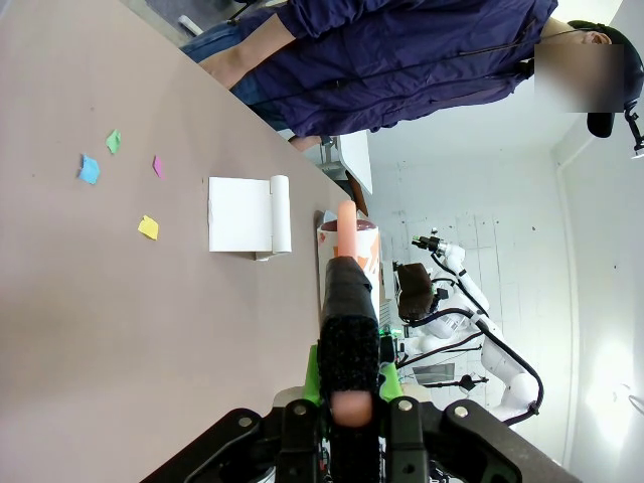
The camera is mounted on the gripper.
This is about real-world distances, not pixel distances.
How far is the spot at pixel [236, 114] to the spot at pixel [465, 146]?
3.52 m.

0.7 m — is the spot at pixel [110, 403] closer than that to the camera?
Yes.

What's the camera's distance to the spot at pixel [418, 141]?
3.59 m.

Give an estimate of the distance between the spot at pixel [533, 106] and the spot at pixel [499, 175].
1.00 m.

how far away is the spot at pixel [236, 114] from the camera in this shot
0.57 m.

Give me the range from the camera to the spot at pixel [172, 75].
0.41 m.

